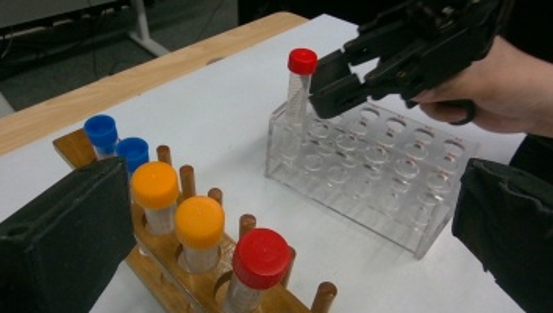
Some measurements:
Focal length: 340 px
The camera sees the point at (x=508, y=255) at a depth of seven centimetres.
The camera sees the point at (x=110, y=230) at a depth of seven centimetres.
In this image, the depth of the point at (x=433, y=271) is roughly twenty-seven centimetres.
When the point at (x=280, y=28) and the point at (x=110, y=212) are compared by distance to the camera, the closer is the point at (x=110, y=212).
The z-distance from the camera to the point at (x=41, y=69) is one hundred fifty-seven centimetres.
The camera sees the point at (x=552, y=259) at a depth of six centimetres.
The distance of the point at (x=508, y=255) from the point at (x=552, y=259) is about one centimetre.
